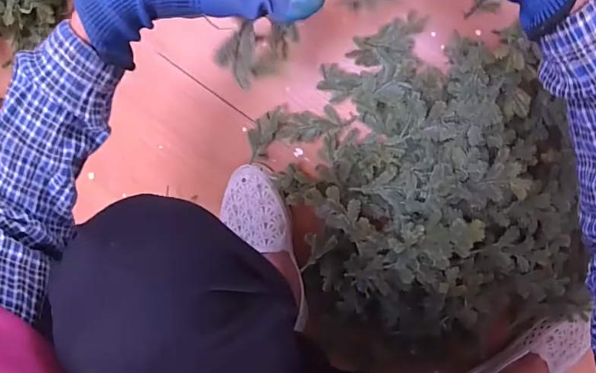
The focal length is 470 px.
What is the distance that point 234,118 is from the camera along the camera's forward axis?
59.4cm

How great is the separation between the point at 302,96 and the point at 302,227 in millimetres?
171

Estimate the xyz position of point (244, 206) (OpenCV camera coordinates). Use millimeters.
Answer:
(-66, 26, 582)

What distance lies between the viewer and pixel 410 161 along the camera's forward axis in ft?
1.653

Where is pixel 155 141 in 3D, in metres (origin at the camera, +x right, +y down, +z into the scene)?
(-0.198, -0.059, 0.636)

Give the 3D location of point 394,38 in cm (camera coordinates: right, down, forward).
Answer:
(10.4, -15.7, 48.3)

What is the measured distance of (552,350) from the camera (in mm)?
548

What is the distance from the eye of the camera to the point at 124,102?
0.634 m

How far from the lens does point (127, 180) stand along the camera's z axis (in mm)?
672

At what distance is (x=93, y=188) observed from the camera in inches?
27.10

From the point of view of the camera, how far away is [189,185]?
0.641 metres

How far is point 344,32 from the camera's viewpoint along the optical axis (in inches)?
20.71

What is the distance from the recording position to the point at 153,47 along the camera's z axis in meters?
0.596
